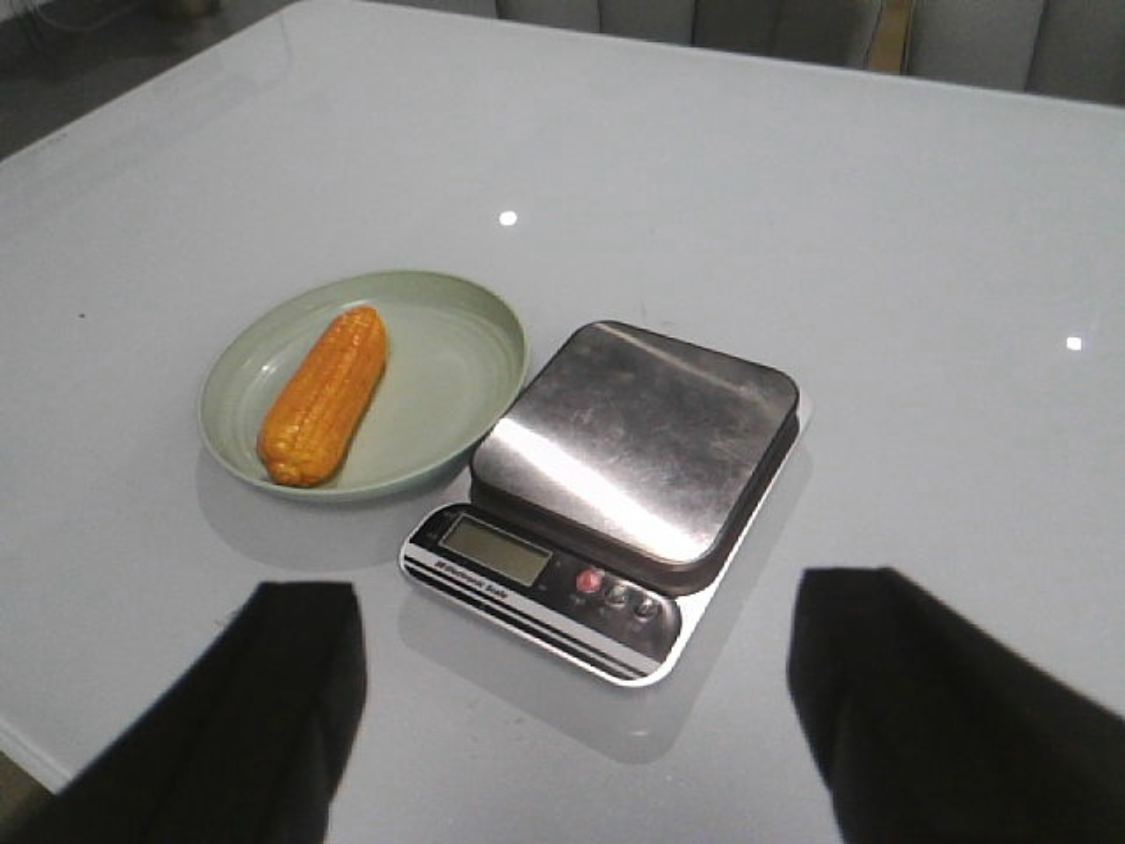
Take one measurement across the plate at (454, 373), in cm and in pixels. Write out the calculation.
True size ≈ 19.3 cm
Edge pixels: (199, 426), (525, 349)
Size in pixels = √((525 − 199)² + (426 − 349)²) = 335 px
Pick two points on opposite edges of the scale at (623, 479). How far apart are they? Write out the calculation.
True size ≈ 13.9 cm
Edge pixels: (498, 423), (735, 549)
Size in pixels = √((735 − 498)² + (549 − 423)²) = 268 px
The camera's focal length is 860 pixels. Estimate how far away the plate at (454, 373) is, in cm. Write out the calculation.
Distance = focal length × true size ÷ size in pixels = 860 × 19.3 ÷ 335 = 49.5 cm
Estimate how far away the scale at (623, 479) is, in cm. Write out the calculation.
Distance = focal length × true size ÷ size in pixels = 860 × 13.9 ÷ 268 = 44.6 cm
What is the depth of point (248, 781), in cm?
7.5
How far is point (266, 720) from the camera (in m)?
0.082
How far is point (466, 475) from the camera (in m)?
0.452
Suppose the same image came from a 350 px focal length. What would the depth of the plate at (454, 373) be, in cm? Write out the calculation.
Distance = focal length × true size ÷ size in pixels = 350 × 19.3 ÷ 335 = 20.2 cm
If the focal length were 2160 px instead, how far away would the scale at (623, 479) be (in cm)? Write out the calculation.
Distance = focal length × true size ÷ size in pixels = 2160 × 13.9 ÷ 268 = 112.0 cm
